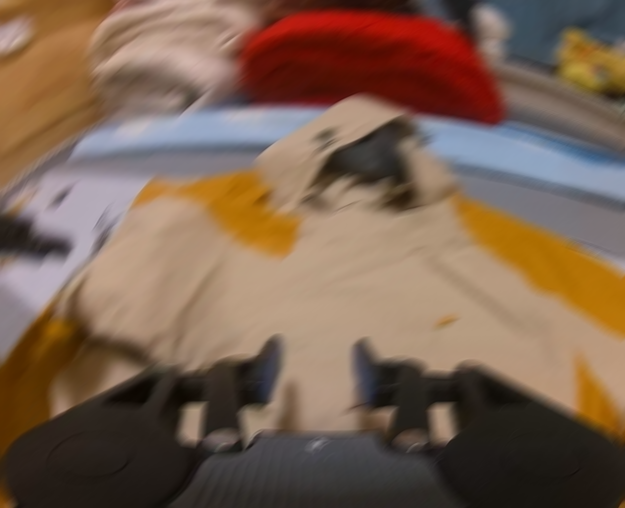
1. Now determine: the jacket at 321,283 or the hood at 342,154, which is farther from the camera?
hood
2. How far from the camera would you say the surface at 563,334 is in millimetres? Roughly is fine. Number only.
231
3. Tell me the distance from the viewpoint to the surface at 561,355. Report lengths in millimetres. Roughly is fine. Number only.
215
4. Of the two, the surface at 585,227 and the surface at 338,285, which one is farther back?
surface at 585,227
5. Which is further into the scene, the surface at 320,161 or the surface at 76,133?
surface at 76,133
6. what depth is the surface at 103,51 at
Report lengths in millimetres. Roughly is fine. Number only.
737
